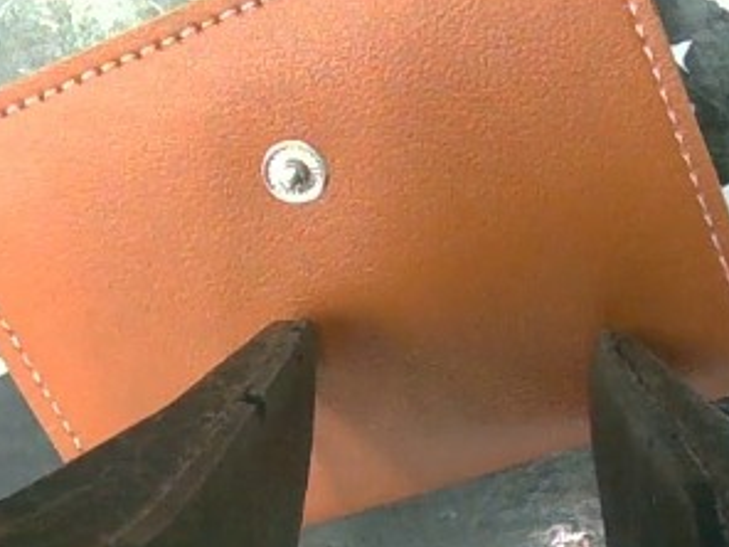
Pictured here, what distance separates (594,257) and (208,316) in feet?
0.182

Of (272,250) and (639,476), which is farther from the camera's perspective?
(272,250)

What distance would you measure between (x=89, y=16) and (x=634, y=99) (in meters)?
0.087

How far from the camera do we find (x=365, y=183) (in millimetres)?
145

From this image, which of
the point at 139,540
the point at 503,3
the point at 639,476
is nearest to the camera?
the point at 139,540

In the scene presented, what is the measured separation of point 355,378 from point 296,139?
0.036 meters

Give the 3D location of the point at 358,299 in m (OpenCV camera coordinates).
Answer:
(0.000, 0.003, 0.151)

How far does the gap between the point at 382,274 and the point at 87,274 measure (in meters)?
0.042

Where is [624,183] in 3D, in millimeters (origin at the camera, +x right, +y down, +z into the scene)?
(35, -12, 138)

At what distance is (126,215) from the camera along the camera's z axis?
5.96 inches

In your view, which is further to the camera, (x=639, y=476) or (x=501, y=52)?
(x=501, y=52)

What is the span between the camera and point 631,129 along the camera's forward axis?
136 millimetres

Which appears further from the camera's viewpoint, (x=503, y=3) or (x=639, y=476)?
(x=503, y=3)

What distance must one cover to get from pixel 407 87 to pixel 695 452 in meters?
0.065

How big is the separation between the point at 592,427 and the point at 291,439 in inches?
1.67

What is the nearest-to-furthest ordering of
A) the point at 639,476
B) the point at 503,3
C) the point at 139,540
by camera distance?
the point at 139,540
the point at 639,476
the point at 503,3

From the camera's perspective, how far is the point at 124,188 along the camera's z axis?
15.0 centimetres

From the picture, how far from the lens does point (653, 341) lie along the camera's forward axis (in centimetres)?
14.5

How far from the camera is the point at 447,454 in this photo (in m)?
0.159

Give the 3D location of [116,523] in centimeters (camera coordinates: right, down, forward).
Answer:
(-1.8, 1.9, 8.2)

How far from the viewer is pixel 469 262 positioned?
14.6 cm

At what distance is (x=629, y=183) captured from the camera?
13.8 centimetres

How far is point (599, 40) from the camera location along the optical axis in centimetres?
13.3
